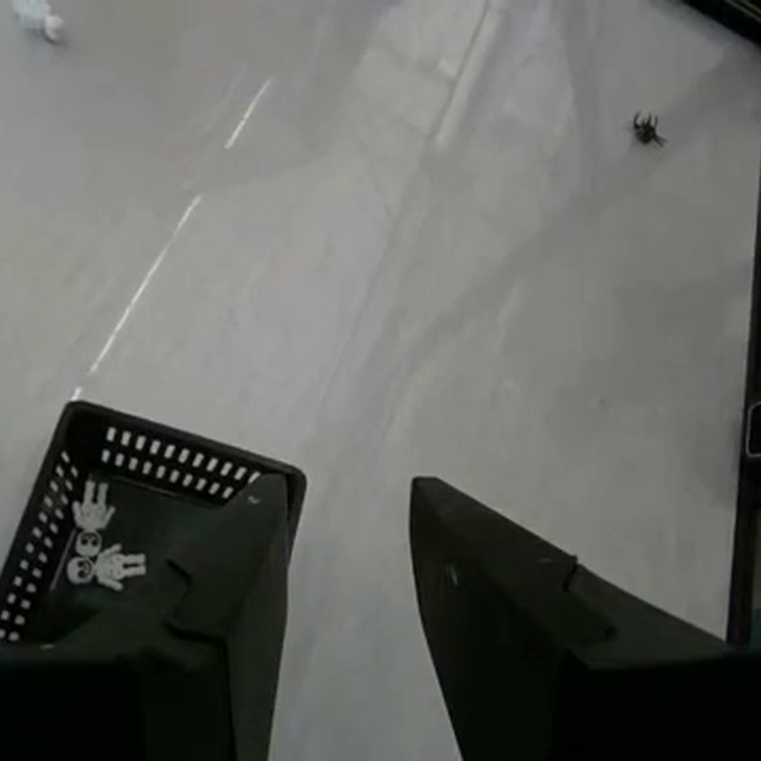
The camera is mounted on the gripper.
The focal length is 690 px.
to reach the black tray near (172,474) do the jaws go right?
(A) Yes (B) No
B
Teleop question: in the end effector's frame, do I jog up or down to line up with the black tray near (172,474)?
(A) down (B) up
A
